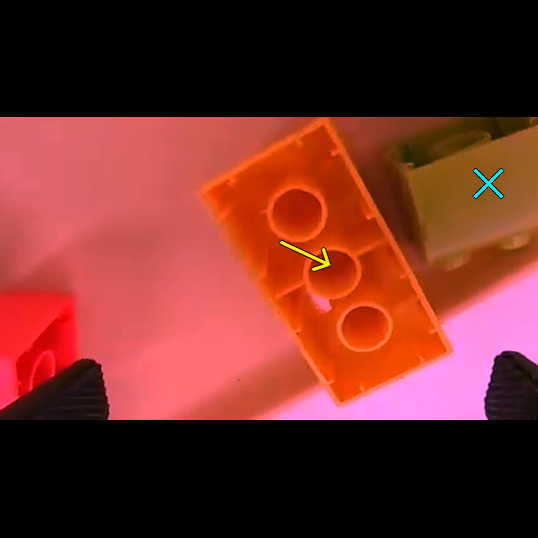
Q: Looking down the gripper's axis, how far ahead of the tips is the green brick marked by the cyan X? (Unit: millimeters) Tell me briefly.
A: About 22 millimetres along the axis.
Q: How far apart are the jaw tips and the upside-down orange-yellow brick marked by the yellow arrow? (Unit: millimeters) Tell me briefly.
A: Looks like 31 millimetres.
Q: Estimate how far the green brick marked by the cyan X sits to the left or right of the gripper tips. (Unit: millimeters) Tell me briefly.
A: For the green brick marked by the cyan X: 40 millimetres to the right.
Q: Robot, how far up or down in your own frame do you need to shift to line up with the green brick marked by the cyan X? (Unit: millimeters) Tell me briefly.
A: The green brick marked by the cyan X is 33 millimetres up.
